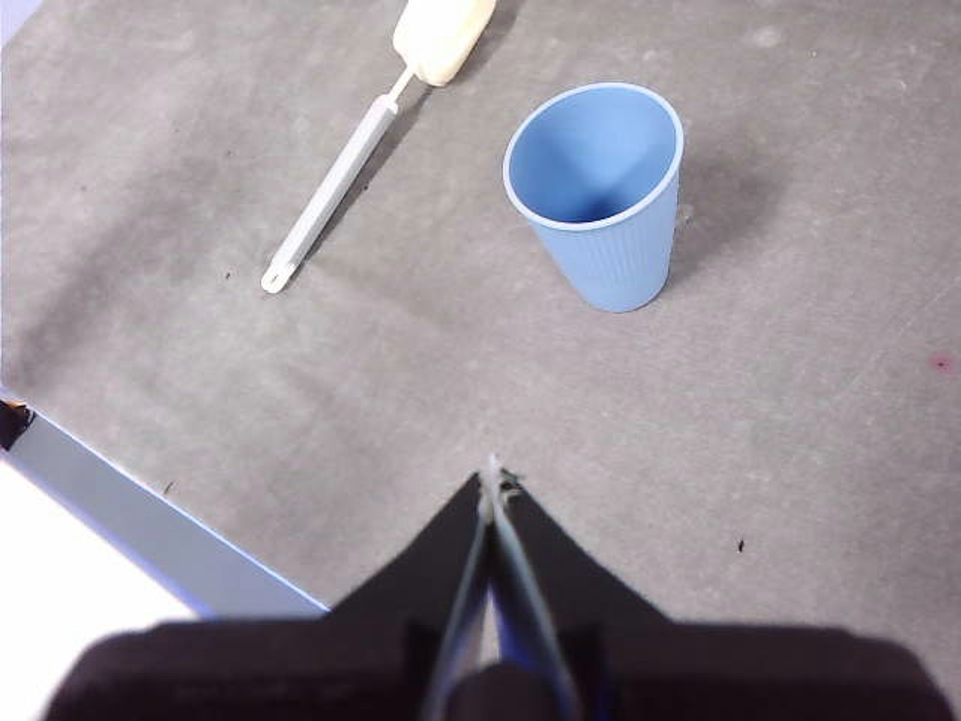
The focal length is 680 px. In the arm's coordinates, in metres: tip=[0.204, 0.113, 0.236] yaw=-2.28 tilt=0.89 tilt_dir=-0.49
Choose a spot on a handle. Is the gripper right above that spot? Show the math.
Handle: at (382, 111)
Going straight down, the gripper lands at: (611, 630)
Offset right in the picture ≈ -0.134 m
Offset up in the picture ≈ 0.349 m
Picture right, in the arm's axes = (cos(yaw), sin(yaw)) = (cos(-2.28), sin(-2.28)) = (-0.651, -0.759)
Picture up, in the arm's axes = (-sin(yaw), cos(yaw)) = (0.759, -0.651)
Move = offset right × picture right + offset up × picture up = -0.134 × (-0.651, -0.759) + 0.349 × (0.759, -0.651) = (0.352, -0.125) m
New position = tip + move = (0.204, 0.113) + (0.352, -0.125) = (0.556, -0.012) m
Length of the move = √(0.352² + (-0.125)²) = 0.374 m
Lined up (within 0.02 m)? 0.374 ≥ 0.02, so no
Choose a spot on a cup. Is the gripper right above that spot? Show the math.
Cup: at (592, 161)
Going straight down, the gripper lands at: (611, 630)
Offset right in the picture ≈ 0.015 m (measured in the arm's xy plane; from this camera angle, the point appears left of the landing spot)
Offset up in the picture ≈ 0.228 m
Picture right, in the arm's axes = (cos(yaw), sin(yaw)) = (cos(-2.28), sin(-2.28)) = (-0.651, -0.759)
Picture up, in the arm's axes = (-sin(yaw), cos(yaw)) = (0.759, -0.651)
Move = offset right × picture right + offset up × picture up = 0.015 × (-0.651, -0.759) + 0.228 × (0.759, -0.651) = (0.163, -0.160) m
New position = tip + move = (0.204, 0.113) + (0.163, -0.160) = (0.367, -0.047) m
Length of the move = √(0.163² + (-0.160)²) = 0.228 m
Lined up (within 0.02 m)? 0.228 ≥ 0.02, so no
